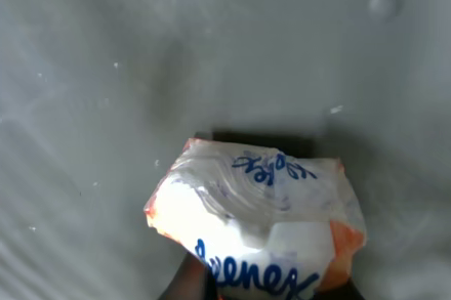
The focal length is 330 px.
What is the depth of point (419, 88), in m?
0.08
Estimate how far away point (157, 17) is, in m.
0.08
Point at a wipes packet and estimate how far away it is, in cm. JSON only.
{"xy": [256, 207], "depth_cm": 7.0}
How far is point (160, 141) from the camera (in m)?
0.09
